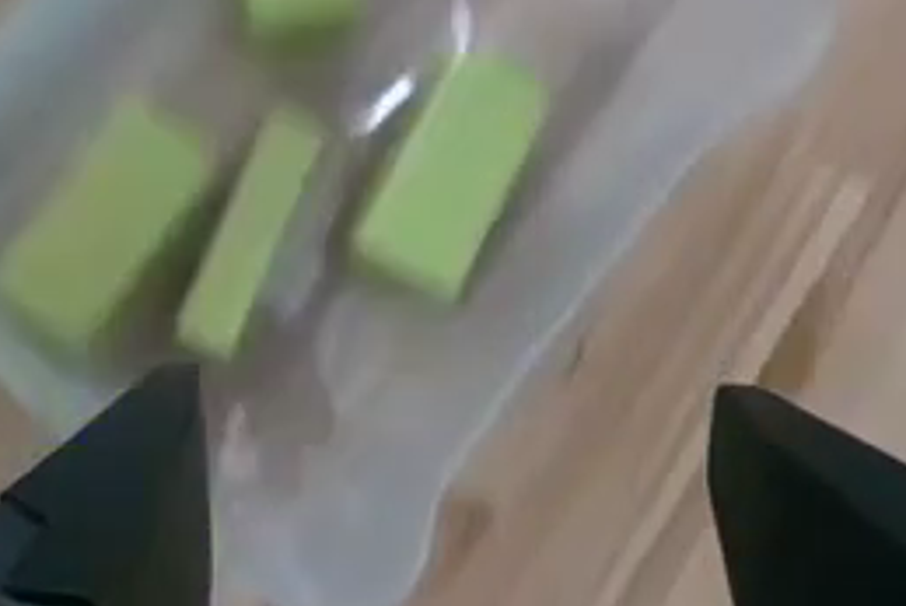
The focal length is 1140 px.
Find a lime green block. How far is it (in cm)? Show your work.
Pixel: (466, 148)
Opposite edges: (399, 281), (505, 61)
Size in pixels = √((505 - 399)² + (281 - 61)²) = 244 px
Real size ≈ 6.5 cm
Distance = focal length · real size / size in pixels = 1140 · 6.5 / 244 = 30.4 cm
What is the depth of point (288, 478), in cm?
31.4
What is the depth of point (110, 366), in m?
0.303
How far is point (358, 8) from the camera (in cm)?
29.8
